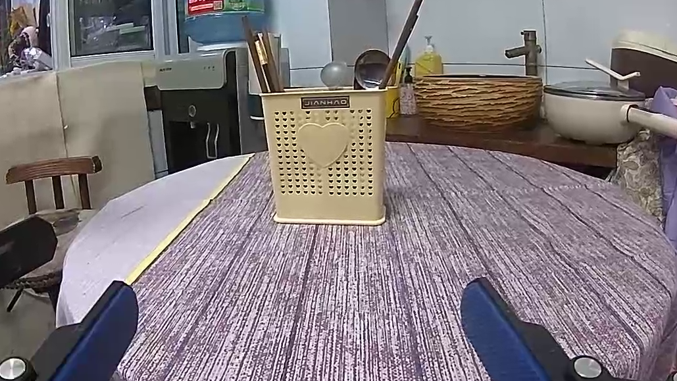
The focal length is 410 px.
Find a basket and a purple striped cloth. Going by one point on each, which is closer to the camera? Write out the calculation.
Basket: at (325, 136), depth ≈ 44.0 cm
Purple striped cloth: at (303, 364), depth ≈ 23.7 cm
Compare the depths: 23.7 < 44.0
Closer: purple striped cloth
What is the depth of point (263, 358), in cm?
24.4
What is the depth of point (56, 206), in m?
0.898
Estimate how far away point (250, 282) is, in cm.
34.6
